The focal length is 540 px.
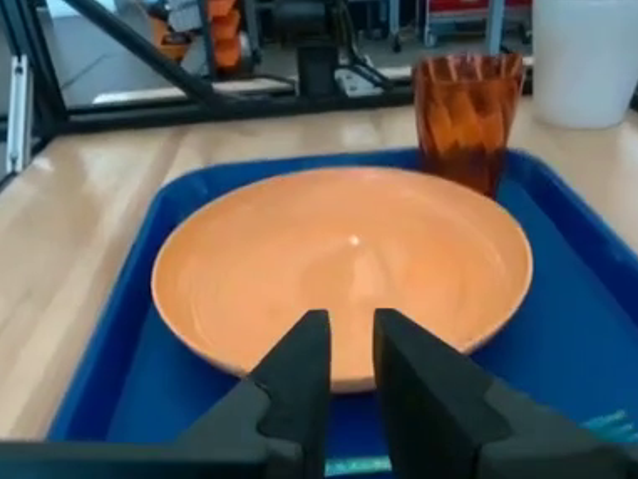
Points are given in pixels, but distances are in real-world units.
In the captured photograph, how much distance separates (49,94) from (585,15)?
619 millimetres

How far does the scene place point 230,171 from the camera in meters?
0.524

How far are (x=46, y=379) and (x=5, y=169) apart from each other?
0.382 m

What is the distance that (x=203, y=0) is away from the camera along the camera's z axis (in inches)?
129.91

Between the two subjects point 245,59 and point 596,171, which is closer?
point 596,171

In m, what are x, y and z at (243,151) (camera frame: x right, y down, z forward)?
(-0.086, -0.100, 0.612)

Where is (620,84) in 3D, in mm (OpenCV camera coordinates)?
(307, -158, 561)

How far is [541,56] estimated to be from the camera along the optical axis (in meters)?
0.586

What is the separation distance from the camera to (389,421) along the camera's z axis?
9.4cm

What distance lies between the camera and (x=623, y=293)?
35.0 centimetres

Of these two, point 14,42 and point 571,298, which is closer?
point 571,298

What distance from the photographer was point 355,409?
0.292 metres

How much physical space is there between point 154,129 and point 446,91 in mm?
422

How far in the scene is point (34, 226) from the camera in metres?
0.495

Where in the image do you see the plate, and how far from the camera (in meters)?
(344, 275), 0.389 meters

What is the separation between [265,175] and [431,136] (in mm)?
165

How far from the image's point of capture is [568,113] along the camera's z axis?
0.588 m

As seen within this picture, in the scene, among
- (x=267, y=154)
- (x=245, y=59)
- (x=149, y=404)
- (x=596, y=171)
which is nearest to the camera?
(x=149, y=404)
